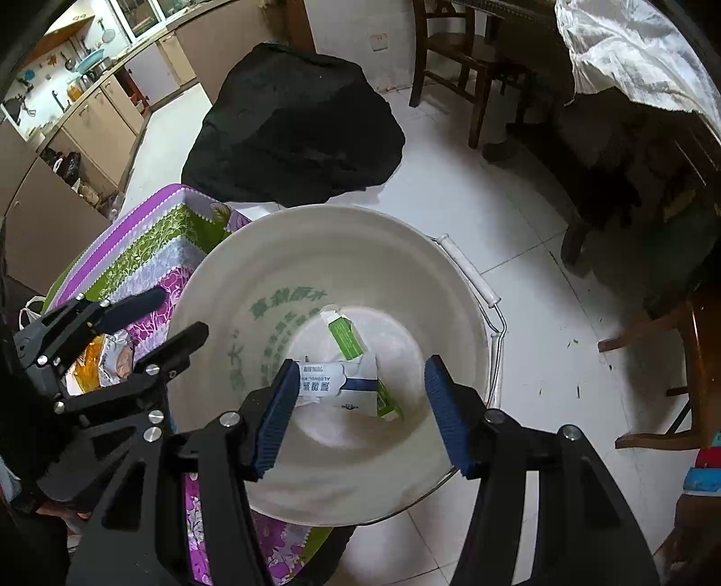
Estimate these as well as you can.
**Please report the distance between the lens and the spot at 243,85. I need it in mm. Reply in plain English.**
The distance from the camera to the spot at 243,85 is 798 millimeters.

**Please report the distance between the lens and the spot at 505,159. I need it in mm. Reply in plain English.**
The distance from the camera to the spot at 505,159 is 925 millimeters.

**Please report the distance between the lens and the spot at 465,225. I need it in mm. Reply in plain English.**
The distance from the camera to the spot at 465,225 is 847 millimeters.

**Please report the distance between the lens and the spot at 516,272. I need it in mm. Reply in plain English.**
The distance from the camera to the spot at 516,272 is 772 millimeters.

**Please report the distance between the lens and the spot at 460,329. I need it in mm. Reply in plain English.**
The distance from the camera to the spot at 460,329 is 191 millimeters.

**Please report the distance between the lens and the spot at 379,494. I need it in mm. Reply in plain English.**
The distance from the camera to the spot at 379,494 is 156 millimeters.

